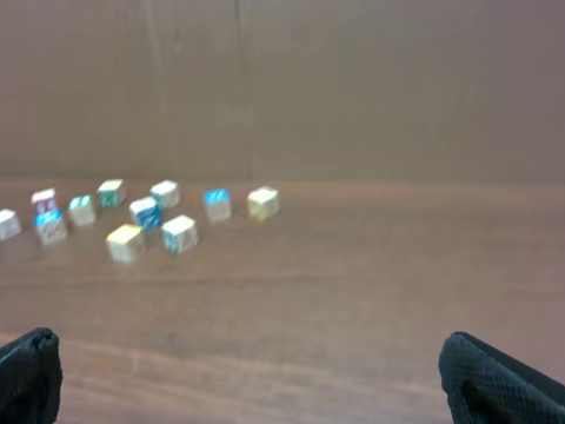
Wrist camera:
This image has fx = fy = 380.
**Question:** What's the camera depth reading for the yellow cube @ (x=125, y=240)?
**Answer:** 43.4 centimeters.

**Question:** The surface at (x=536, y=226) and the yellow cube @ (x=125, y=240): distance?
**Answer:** 49.1 centimeters.

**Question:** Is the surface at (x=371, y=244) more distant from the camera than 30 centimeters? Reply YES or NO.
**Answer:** YES.

